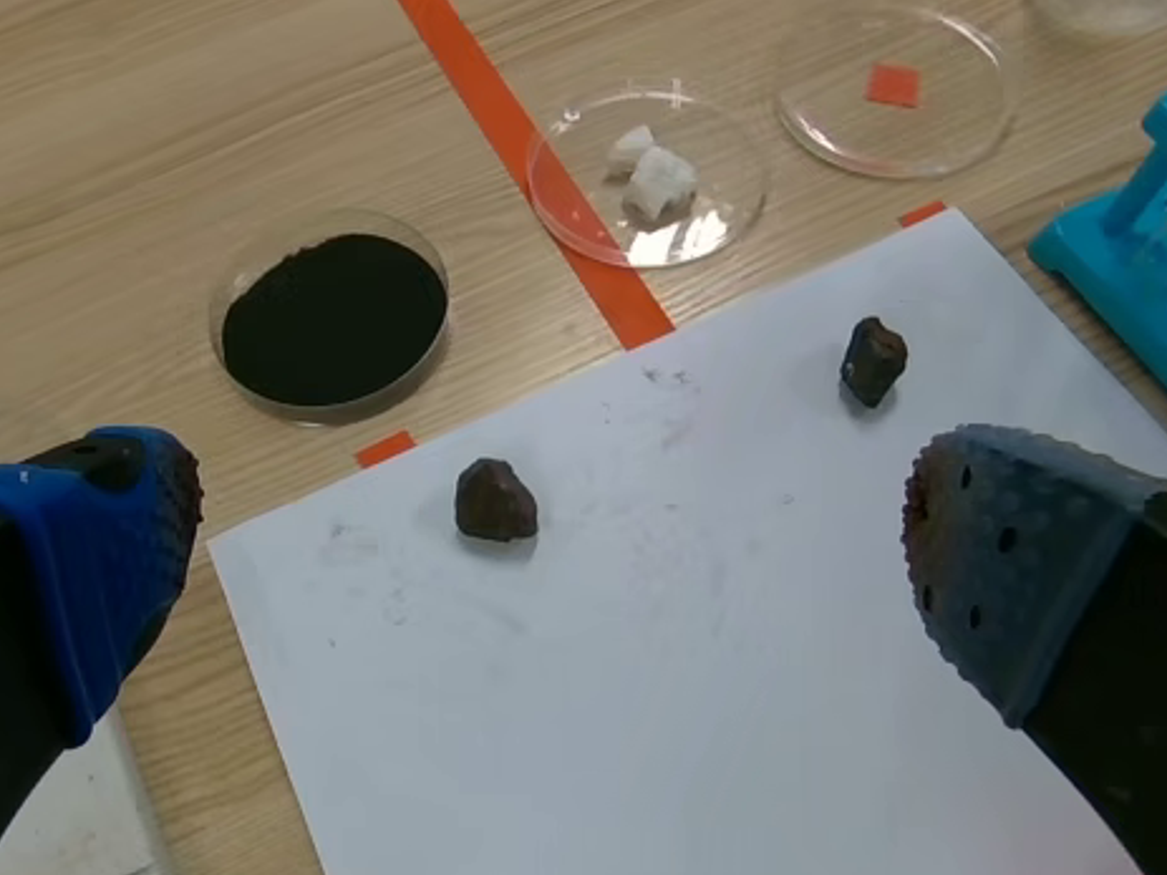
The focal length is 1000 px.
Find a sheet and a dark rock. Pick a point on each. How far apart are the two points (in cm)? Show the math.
Sheet: pixel (712, 745), depth: about 29.0 cm
Dark rock: pixel (495, 500), depth: about 31.3 cm
Gap across the image: about 9.5 cm
Depth gap = 31.3 - 29.0 = 2.3 cm
Total distance = sqrt(gap across the image^2 + depth gap^2) = sqrt(9.5^2 + 2.3^2) = 9.8 cm
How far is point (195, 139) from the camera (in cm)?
42.4
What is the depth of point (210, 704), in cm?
31.0
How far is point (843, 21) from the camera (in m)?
0.422
